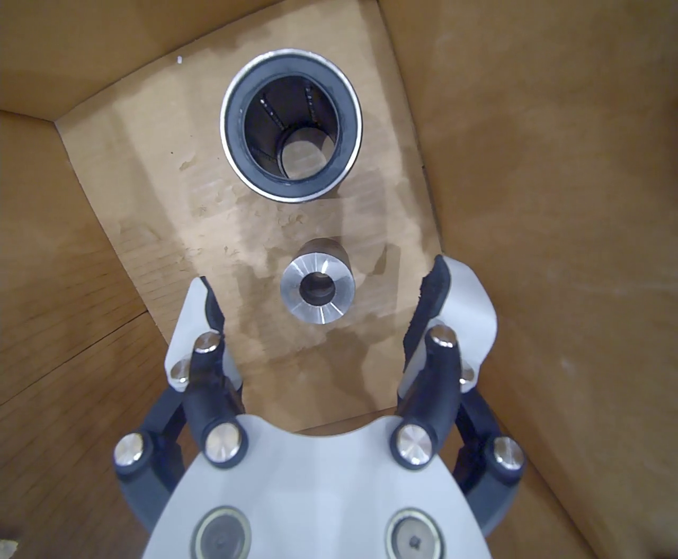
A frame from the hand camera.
Question: Check which of pixel (277, 381) and the small metal sleeve seen at (319, 288) is farther from the camera. Return JSON.
Answer: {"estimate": "pixel (277, 381)"}

Question: From where this photo was taken, how far away is pixel (229, 76) (mm)? Return JSON.
Answer: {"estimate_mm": 144}

Question: How far apart, point to point, are pixel (461, 20) and the small metal sleeve seen at (319, 288) (mm)? Return JSON.
Answer: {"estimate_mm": 122}

